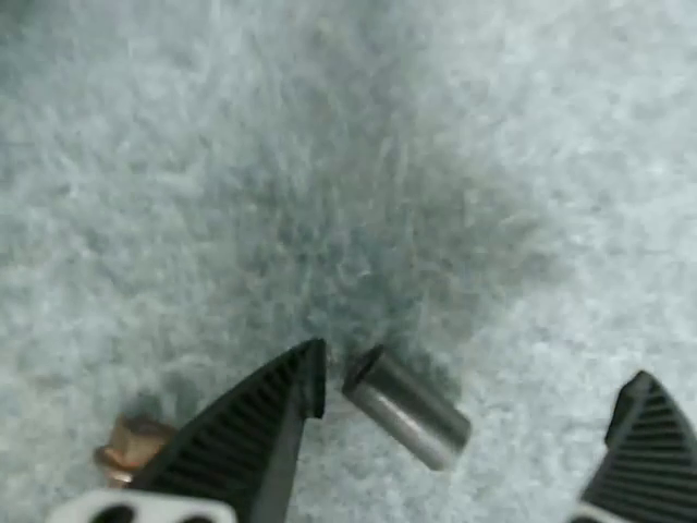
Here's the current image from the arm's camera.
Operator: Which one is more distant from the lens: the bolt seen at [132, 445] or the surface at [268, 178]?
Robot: The surface at [268, 178]
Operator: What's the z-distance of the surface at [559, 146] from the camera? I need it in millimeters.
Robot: Roughly 171 millimeters
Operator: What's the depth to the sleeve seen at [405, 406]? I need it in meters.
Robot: Roughly 0.129 meters
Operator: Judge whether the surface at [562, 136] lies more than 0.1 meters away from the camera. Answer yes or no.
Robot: Yes
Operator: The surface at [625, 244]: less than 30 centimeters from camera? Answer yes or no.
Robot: Yes
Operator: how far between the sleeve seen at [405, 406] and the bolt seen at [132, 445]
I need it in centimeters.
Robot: Roughly 6.6 centimeters
